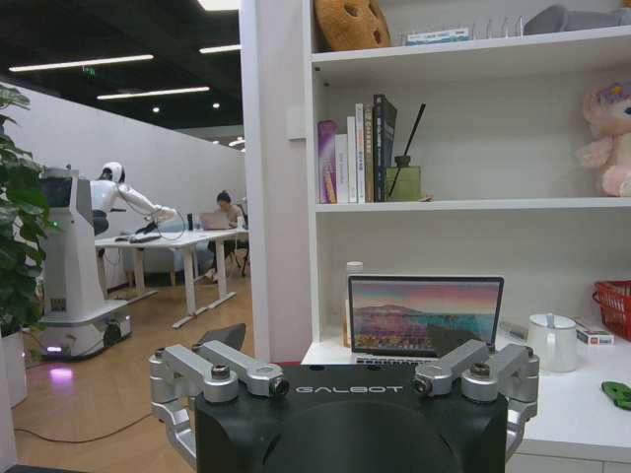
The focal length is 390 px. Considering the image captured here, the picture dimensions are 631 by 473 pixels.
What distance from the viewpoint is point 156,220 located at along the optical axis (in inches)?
129.39

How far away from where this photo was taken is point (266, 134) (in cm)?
118.4

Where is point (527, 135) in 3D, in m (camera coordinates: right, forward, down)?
(0.570, 1.043, -0.290)

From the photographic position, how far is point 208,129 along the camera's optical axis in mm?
6691

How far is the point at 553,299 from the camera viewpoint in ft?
3.555

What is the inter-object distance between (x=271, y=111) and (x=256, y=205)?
28.7 cm

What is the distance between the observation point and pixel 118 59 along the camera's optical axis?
6308 millimetres

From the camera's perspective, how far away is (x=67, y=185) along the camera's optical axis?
101.58 inches

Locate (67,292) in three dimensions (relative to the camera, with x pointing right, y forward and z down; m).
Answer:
(-1.734, 2.677, 0.346)

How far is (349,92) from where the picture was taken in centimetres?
110.8

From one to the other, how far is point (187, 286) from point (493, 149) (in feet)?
9.969

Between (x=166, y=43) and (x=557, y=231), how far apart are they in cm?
633.8

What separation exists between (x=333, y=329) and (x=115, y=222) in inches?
159.89

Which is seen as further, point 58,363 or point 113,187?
point 113,187

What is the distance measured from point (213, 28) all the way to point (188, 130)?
176.2cm

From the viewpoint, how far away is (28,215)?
1.681 meters

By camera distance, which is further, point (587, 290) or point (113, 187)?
point (113, 187)

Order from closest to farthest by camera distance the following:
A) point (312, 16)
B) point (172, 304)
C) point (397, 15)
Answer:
point (312, 16) → point (397, 15) → point (172, 304)

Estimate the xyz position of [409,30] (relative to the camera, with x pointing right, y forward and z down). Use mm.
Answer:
(254, 1061, -585)

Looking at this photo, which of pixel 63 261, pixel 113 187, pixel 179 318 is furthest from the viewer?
pixel 179 318

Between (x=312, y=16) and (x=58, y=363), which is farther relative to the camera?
(x=58, y=363)

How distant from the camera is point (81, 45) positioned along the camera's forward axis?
625.9 cm

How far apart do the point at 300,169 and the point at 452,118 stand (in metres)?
0.455
